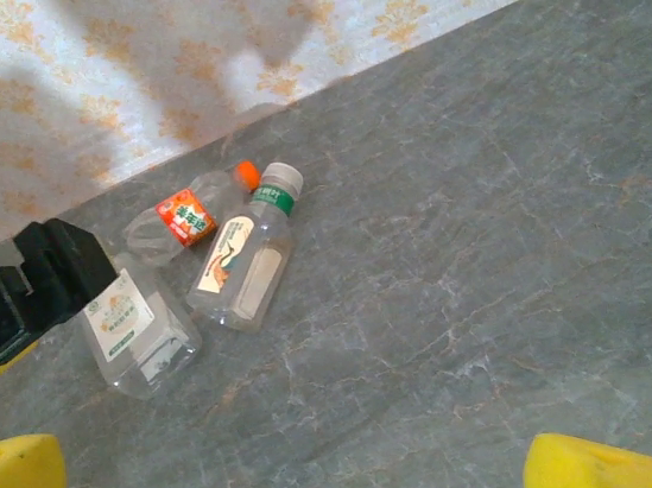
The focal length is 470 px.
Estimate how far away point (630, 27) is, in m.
0.409
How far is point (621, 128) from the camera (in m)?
0.368
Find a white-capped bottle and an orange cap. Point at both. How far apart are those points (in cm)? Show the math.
White-capped bottle: pixel (233, 290), depth ~ 39.7 cm
Orange cap: pixel (246, 172), depth ~ 49.6 cm
Offset across the image ~ 12.4 cm
Depth offset = 49.6 - 39.7 = 9.9 cm
Total distance = sqrt(offset across the image**2 + depth offset**2) = sqrt(12.4**2 + 9.9**2) = 15.9 cm
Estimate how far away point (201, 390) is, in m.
0.427
